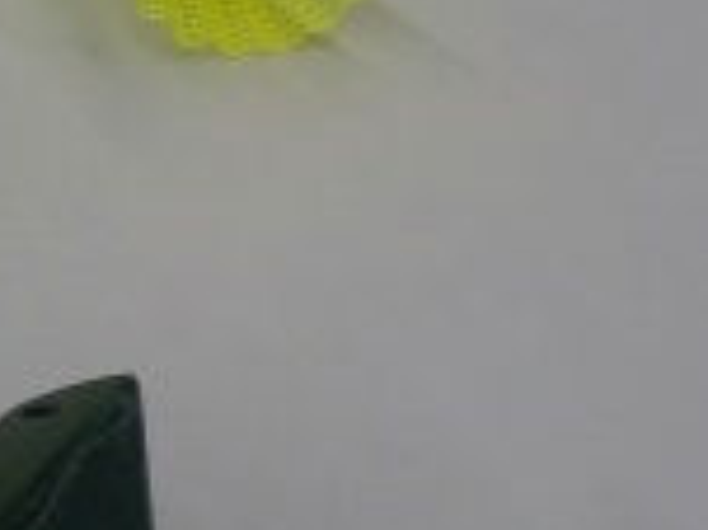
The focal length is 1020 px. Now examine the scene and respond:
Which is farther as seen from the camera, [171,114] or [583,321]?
[171,114]

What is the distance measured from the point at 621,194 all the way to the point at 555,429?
0.073m

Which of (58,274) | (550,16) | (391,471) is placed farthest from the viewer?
(550,16)

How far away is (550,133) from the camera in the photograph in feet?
0.775

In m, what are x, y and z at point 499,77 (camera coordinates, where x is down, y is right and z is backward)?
(-0.045, 0.036, -0.250)

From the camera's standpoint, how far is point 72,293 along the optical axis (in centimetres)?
17.7

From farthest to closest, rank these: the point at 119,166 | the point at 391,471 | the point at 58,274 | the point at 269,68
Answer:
1. the point at 269,68
2. the point at 119,166
3. the point at 58,274
4. the point at 391,471

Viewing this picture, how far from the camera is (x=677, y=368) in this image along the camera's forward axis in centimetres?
18.6

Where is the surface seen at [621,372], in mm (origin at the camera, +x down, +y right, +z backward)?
(20, 49, -182)

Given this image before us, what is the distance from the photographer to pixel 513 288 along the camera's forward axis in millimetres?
195

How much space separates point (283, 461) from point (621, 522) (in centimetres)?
5.5

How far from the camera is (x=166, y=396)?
0.163 metres

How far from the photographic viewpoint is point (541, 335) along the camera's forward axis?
0.612 feet

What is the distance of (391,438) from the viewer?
0.163 meters

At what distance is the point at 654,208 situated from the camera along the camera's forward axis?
8.71 inches

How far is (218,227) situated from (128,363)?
3.7 cm

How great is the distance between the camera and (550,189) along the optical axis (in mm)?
220

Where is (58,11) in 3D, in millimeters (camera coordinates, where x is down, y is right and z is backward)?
(-55, -64, -238)

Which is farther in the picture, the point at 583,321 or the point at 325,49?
the point at 325,49

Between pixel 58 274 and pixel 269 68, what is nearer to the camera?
pixel 58 274

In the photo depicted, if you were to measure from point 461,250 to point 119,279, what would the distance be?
6.5 cm

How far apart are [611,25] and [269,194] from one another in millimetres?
128

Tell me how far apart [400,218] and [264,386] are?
5.4cm
